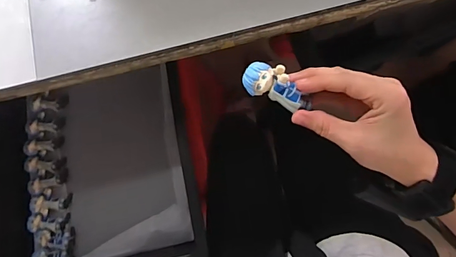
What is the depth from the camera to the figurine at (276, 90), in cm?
30.8
